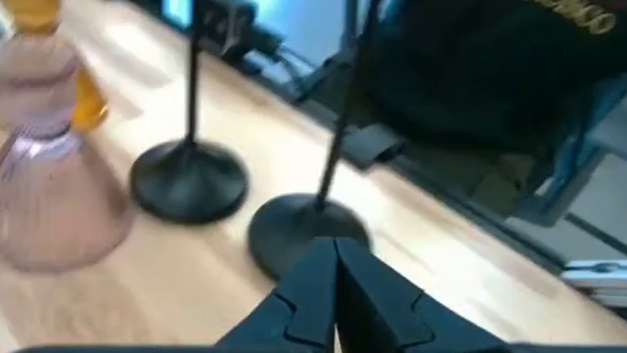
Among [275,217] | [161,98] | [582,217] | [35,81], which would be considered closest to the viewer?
[35,81]

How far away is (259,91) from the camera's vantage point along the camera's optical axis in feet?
1.202

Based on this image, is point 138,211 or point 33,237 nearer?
point 33,237

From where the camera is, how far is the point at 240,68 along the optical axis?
0.382 m

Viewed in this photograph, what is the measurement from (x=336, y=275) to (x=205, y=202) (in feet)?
0.559

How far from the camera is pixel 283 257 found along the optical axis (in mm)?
220

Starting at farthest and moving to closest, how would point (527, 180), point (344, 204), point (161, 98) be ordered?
point (527, 180) > point (161, 98) > point (344, 204)

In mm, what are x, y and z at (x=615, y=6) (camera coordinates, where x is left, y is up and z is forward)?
(-379, 214, 566)

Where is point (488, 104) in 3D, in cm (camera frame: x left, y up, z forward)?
(-28.2, 11.6, 72.3)

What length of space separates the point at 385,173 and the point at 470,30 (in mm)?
453

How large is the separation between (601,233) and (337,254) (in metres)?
1.860

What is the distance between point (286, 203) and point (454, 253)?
4.12 inches

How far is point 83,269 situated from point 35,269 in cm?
2.1

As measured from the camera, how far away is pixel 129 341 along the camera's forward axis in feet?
0.597

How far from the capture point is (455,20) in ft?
2.204

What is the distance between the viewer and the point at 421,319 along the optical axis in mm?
65

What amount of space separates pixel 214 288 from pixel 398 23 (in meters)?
0.653

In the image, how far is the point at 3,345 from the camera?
0.169m

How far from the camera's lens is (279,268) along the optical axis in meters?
0.217

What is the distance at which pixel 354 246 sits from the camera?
99 millimetres

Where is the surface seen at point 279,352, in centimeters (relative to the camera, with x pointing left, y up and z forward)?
(0.3, -1.4, 3.5)

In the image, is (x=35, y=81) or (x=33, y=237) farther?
(x=33, y=237)

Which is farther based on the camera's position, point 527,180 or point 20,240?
point 527,180
